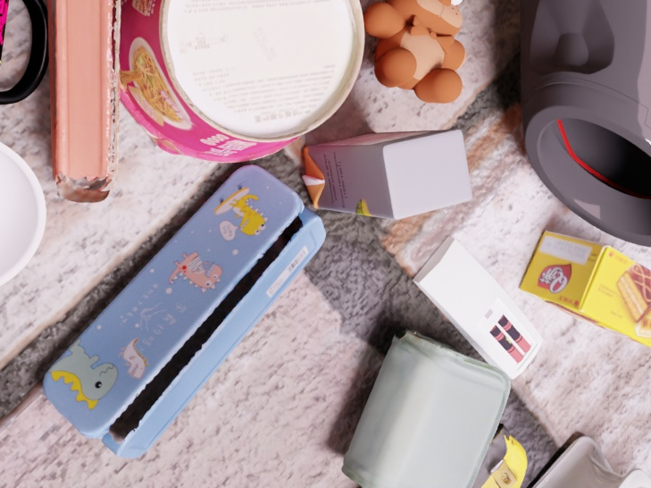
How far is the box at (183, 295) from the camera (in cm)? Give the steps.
Edge pixels: (292, 189), (80, 433)
True size ≈ 22.6 cm
Size in pixels = √((292 − 80)² + (433 − 189)²) = 323 px
Focal length ≈ 820 px
Distance = focal length × true size / size in pixels = 820 × 22.6 / 323 = 57.4 cm
